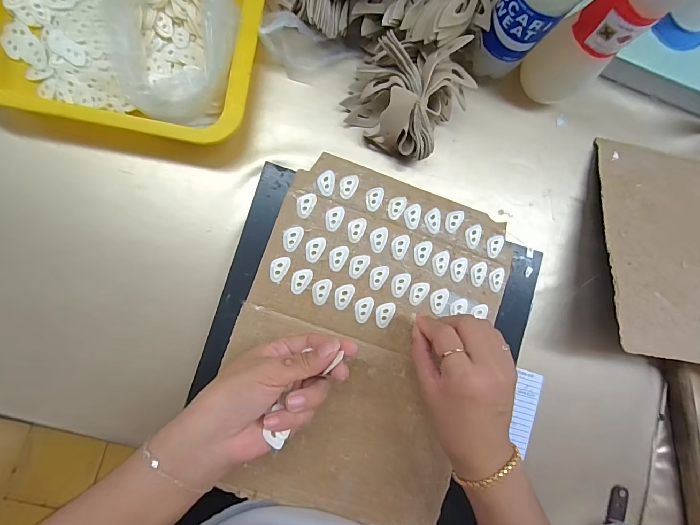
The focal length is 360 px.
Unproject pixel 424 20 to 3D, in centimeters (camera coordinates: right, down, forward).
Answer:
(6.7, -21.8, 32.7)

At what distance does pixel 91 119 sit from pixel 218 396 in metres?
0.28

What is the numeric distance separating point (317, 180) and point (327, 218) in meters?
0.04

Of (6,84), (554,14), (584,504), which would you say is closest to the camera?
(554,14)

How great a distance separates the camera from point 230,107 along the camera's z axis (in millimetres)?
332

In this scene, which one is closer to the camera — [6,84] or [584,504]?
[6,84]

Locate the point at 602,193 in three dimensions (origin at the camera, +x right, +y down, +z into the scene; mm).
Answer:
(276, -75, 397)

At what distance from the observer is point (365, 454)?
34.4 centimetres

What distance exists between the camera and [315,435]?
341 mm

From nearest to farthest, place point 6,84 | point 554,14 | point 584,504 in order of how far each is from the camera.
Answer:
point 554,14
point 6,84
point 584,504

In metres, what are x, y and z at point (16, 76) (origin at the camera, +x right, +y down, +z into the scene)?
(-0.312, -0.174, 0.339)

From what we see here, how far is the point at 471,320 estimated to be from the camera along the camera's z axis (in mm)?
296

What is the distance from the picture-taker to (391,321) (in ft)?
1.17

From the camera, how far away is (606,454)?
40.8 cm

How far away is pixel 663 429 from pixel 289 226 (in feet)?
1.57

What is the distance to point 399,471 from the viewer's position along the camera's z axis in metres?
0.35

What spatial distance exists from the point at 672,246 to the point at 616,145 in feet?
0.42

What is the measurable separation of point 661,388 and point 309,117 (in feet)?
1.64

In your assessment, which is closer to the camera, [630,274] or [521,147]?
[630,274]

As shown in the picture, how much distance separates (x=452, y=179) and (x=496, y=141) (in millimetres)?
68

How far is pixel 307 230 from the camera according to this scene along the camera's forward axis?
349 millimetres

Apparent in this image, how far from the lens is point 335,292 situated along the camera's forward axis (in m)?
0.35

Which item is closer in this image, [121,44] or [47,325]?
[121,44]
